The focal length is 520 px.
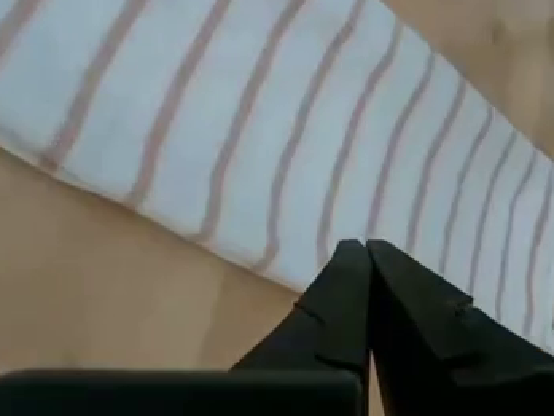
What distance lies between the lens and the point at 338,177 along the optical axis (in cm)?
28.3

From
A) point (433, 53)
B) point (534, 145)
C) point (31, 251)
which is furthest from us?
point (534, 145)

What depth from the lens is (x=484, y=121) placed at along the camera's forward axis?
1.218 feet

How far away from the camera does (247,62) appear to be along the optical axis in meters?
0.26

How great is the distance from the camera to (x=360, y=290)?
81 millimetres

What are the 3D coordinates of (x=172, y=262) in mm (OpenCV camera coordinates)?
(-44, 23, 225)

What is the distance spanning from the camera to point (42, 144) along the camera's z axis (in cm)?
19.9

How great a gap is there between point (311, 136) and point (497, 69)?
20.7 centimetres

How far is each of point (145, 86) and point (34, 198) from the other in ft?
0.21

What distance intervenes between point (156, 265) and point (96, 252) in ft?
0.08

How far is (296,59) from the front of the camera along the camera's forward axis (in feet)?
0.90

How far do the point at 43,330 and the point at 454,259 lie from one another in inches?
9.59

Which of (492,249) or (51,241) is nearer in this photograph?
(51,241)

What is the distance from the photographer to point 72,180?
20.5cm

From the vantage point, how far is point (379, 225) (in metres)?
0.30

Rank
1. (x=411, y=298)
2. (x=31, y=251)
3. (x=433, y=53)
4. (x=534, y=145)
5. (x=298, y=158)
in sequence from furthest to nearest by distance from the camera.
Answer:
(x=534, y=145), (x=433, y=53), (x=298, y=158), (x=31, y=251), (x=411, y=298)

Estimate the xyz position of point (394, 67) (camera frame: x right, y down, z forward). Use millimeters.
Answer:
(75, -89, 319)

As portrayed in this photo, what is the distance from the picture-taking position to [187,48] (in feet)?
0.78

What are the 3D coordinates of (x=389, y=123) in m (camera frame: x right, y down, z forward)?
(0.069, -0.052, 0.311)

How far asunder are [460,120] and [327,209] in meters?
0.14

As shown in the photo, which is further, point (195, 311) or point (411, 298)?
point (195, 311)

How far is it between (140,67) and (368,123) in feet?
0.45

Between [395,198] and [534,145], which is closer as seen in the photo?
[395,198]
